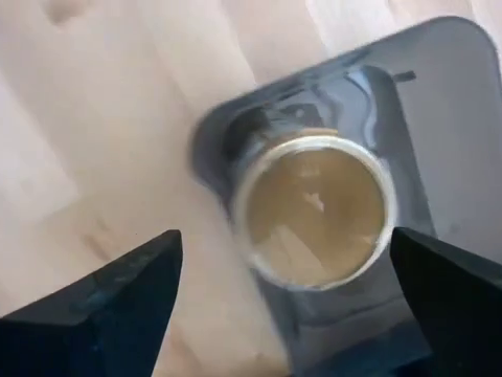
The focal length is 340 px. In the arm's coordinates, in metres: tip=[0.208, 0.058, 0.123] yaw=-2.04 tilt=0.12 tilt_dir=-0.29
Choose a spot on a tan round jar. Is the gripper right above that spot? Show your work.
Tan round jar: at (312, 221)
Spot straight below the gripper: (282, 230)
Gap right in the picture ≈ 0.011 m
Gap up in the picture ≈ 0.003 m
Picture right, in the arm's axes = (cos(yaw), sin(yaw)) = (cos(-2.04), sin(-2.04)) = (-0.452, -0.892)
Picture up, in the arm's axes = (-sin(yaw), cos(yaw)) = (0.892, -0.452)
Move = gap right · picture right + gap up · picture up = 0.011 · (-0.452, -0.892) + 0.003 · (0.892, -0.452) = (-0.002, -0.011) m
Goal = tip + move = (0.208, 0.058) + (-0.002, -0.011) = (0.206, 0.047) m
Length of the move = √((-0.002)² + (-0.011)²) = 0.011 m
Lined up (within 0.02 m)? 0.011 < 0.02, so yes
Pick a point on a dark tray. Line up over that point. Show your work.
Dark tray: at (463, 137)
Spot straight below the gripper: (282, 230)
Gap right in the picture ≈ 0.131 m
Gap up in the picture ≈ 0.024 m
Picture right, in the arm's axes = (cos(yaw), sin(yaw)) = (cos(-2.04), sin(-2.04)) = (-0.452, -0.892)
Picture up, in the arm's axes = (-sin(yaw), cos(yaw)) = (0.892, -0.452)
Move = gap right · picture right + gap up · picture up = 0.131 · (-0.452, -0.892) + 0.024 · (0.892, -0.452) = (-0.038, -0.128) m
Goal = tip + move = (0.208, 0.058) + (-0.038, -0.128) = (0.170, -0.070) m
Length of the move = √((-0.038)² + (-0.128)²) = 0.134 m
Lined up before the move (within 0.02 m)? 0.134 ≥ 0.02, so no
